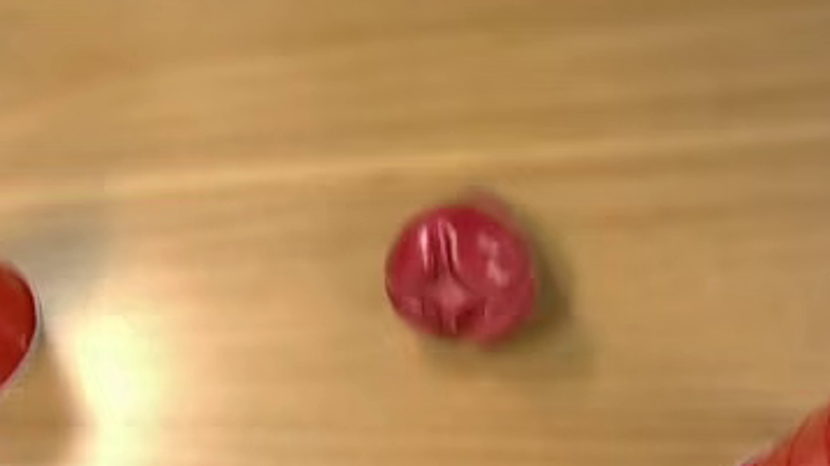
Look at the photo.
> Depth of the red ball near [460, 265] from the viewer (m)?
0.364 m
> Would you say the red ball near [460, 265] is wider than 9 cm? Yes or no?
no
